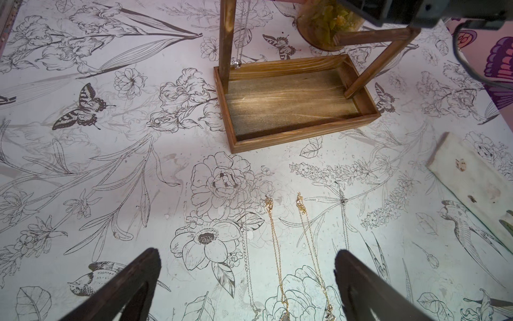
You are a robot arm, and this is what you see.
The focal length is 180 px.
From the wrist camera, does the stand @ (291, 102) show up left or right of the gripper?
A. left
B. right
B. right
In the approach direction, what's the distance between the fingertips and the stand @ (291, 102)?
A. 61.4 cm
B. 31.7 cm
B. 31.7 cm
